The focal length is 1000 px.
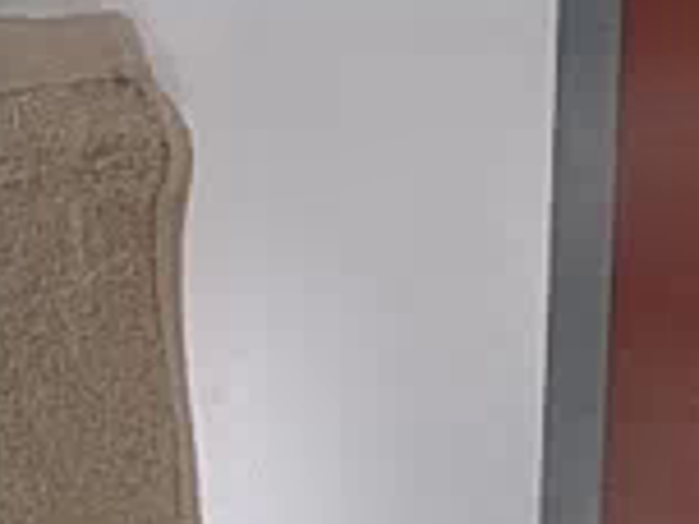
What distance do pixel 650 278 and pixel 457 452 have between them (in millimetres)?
2115

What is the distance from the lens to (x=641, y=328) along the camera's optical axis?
2.40 m

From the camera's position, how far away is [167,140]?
256 mm

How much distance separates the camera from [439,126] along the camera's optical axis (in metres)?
0.34

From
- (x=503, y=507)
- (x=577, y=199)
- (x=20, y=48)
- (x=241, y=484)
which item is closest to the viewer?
(x=20, y=48)

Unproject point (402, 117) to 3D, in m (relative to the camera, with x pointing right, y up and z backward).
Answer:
(0.017, 0.048, -0.326)

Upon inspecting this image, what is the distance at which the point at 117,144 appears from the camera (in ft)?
0.81

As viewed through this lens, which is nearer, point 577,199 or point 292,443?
point 292,443

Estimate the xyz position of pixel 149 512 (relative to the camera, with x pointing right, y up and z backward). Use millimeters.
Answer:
(-55, -69, -283)

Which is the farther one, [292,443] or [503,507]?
[503,507]

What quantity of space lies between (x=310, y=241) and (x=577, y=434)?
2047mm

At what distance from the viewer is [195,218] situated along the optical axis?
273 millimetres

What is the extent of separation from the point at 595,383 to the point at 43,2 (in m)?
2.16

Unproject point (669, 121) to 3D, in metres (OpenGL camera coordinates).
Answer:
(0.751, 0.331, -2.311)

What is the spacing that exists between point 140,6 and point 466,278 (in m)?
0.17

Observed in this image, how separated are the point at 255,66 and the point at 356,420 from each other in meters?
0.13

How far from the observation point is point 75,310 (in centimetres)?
25.3

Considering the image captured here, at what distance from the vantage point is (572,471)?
225.6 centimetres

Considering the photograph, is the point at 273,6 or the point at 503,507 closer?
the point at 273,6

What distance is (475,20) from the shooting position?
1.121ft

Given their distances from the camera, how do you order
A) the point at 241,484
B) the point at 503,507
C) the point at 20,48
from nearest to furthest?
the point at 20,48, the point at 241,484, the point at 503,507

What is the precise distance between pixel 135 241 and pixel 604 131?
1.94 metres

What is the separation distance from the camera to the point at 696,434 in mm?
2788
